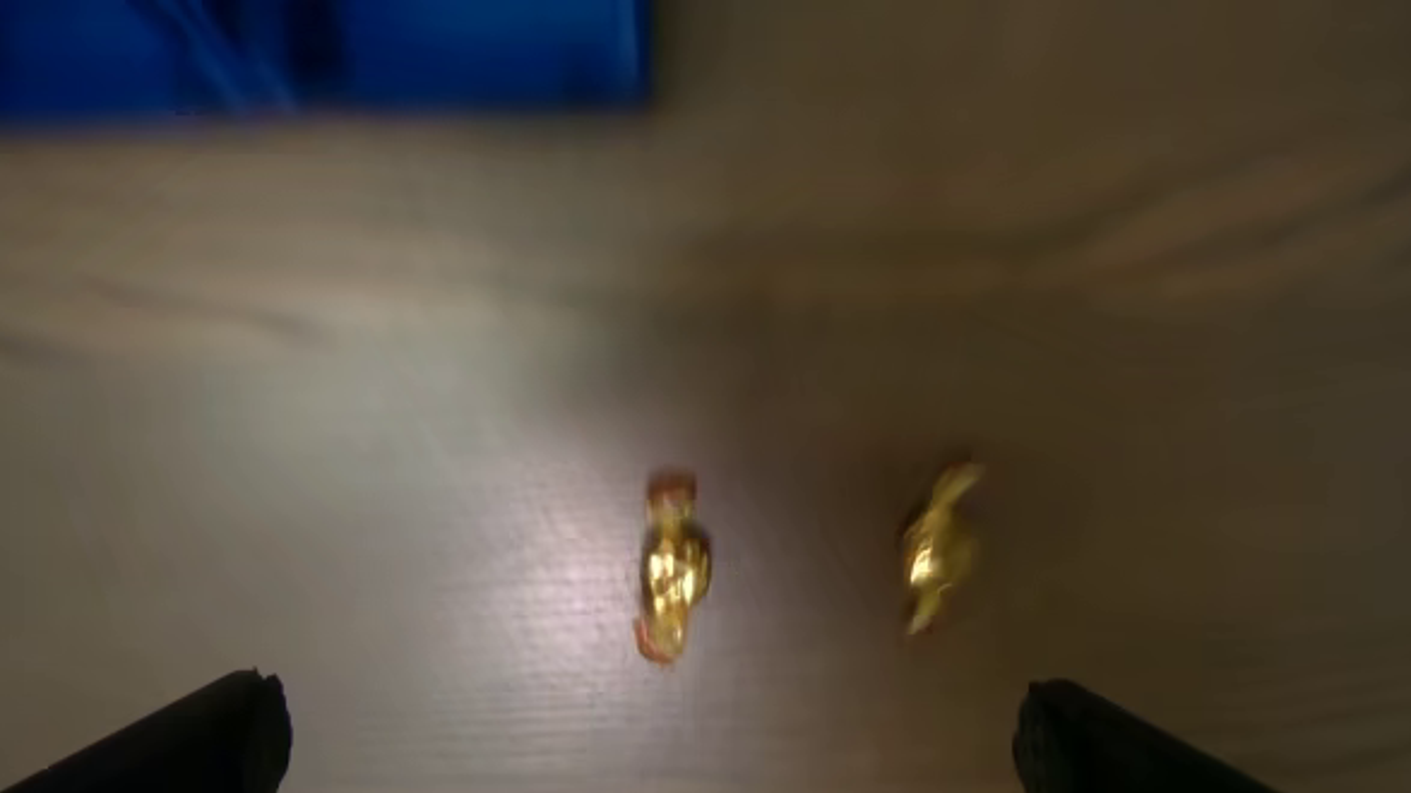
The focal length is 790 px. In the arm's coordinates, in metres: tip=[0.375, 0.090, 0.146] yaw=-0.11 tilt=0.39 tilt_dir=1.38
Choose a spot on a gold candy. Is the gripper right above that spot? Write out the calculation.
Gold candy: at (676, 549)
Spot straight below the gripper: (649, 479)
Gap right in the image ≈ 0.009 m
Gap up in the image ≈ -0.022 m
Image right, in the arm's axes = (cos(yaw), sin(yaw)) = (cos(-0.11), sin(-0.11)) = (0.994, -0.110)
Image up, in the arm's axes = (-sin(yaw), cos(yaw)) = (0.110, 0.994)
Move = gap right * image right + gap up * image up = 0.009 * (0.994, -0.110) + (-0.022) * (0.110, 0.994) = (0.007, -0.023) m
Target = tip + move = (0.375, 0.090) + (0.007, -0.023) = (0.382, 0.067) m
Length of the move = sqrt(0.007^2 + (-0.023)^2) = 0.024 m
Lined up (within 0.02 m)? 0.024 >= 0.02, so no
